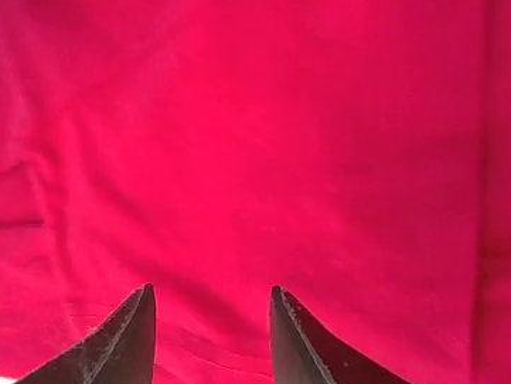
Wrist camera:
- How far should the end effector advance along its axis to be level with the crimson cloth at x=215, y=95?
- 101 mm or so.
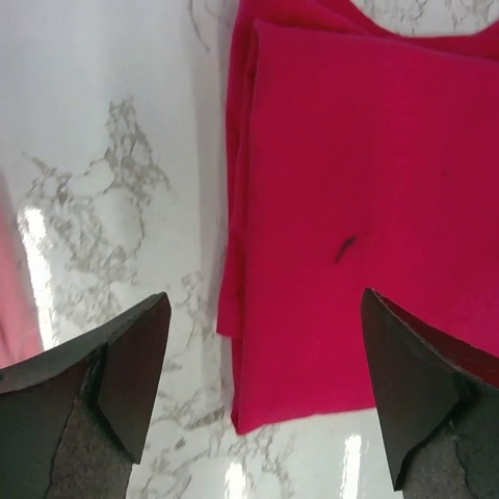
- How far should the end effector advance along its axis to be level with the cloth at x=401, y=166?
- 96 mm or so.
